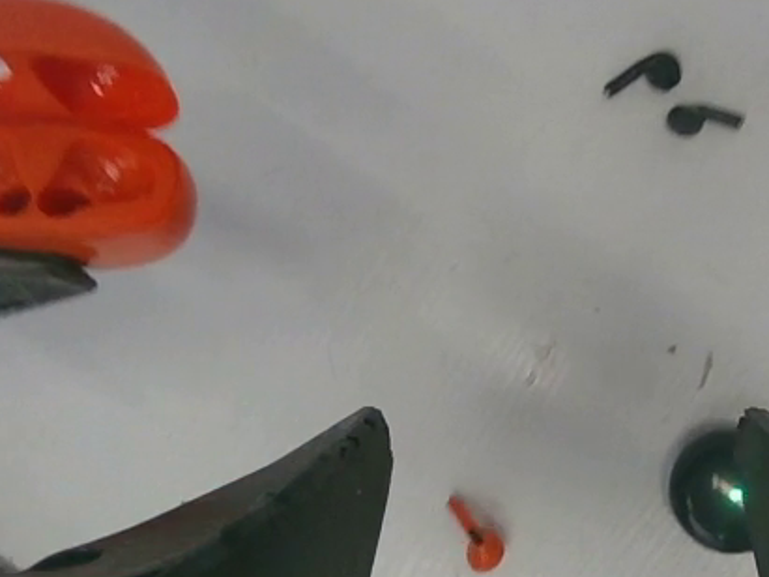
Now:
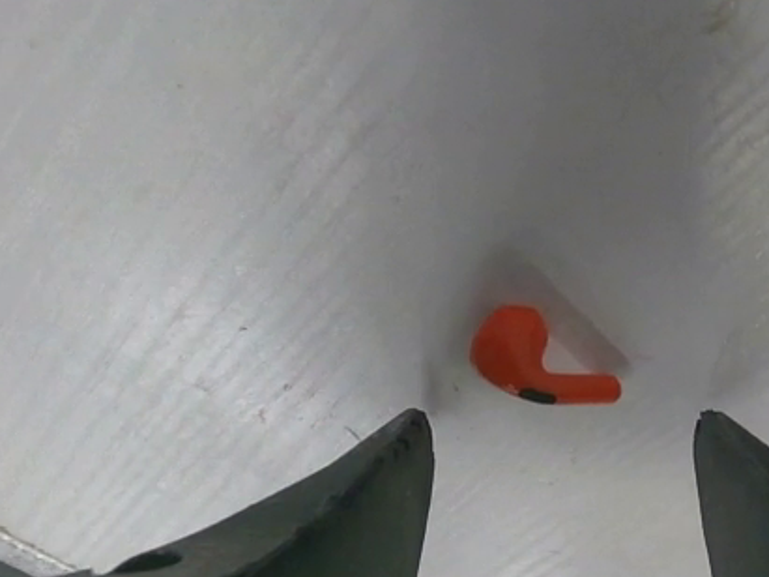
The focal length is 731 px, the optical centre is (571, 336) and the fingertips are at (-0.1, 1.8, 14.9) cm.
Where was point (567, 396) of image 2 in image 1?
[484, 549]
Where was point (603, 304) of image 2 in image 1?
[499, 505]
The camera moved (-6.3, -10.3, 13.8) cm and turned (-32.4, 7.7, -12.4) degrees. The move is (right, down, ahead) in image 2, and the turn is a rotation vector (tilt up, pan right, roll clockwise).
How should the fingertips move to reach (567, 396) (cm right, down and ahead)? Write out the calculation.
In image 1: (484, 549)
Lens distortion: small
With the camera's turn undone = (484, 549) rotated by (32.4, -7.7, 12.4) degrees = (380, 90)
Disparity in y = 90 − 396 = -306 px
Pixels from centre = 90 − 336 = -246 px
Depth = (focal length × move down − pixels from centre × move ahead) ÷ disparity = (731 × (-10.3) − (-246) × 13.8) ÷ (-306) = (-7529.3 − (-3394.8)) ÷ (-306) = -4134.5 ÷ (-306) = 13.5 cm
Right of the camera = (x − centre x) × depth ÷ focal length = (567 − 571) × 13.5 ÷ 731 = -0.1 cm
Down from the camera = (y − centre y) × depth ÷ focal length = (396 − 336) × 13.5 ÷ 731 = 1.1 cm
From the fingertips = (right, down, depth) − fingertips = (-0.1, 1.1, 13.5) − (-0.1, 1.8, 14.9) = (0.0, -0.7, -1.4) cm
Between the fingers? maybe
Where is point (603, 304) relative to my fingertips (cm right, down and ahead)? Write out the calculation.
In image 1: (499, 505)
Lens distortion: small
With the camera's turn undone = (499, 505) rotated by (32.4, -7.7, 12.4) degrees = (401, 47)
Disparity in y = 47 − 304 = -257 px
Pixels from centre = 47 − 336 = -289 px
Depth = (focal length × move down − pixels from centre × move ahead) ÷ disparity = (731 × (-10.3) − (-289) × 13.8) ÷ (-257) = (-7529.3 − (-3988.2)) ÷ (-257) = -3541.1 ÷ (-257) = 13.8 cm
Right of the camera = (x − centre x) × depth ÷ focal length = (603 − 571) × 13.8 ÷ 731 = 0.6 cm
Down from the camera = (y − centre y) × depth ÷ focal length = (304 − 336) × 13.8 ÷ 731 = -0.6 cm
From the fingertips = (right, down, depth) − fingertips = (0.6, -0.6, 13.8) − (-0.1, 1.8, 14.9) = (0.7, -2.4, -1.1) cm
Between the fingers? no
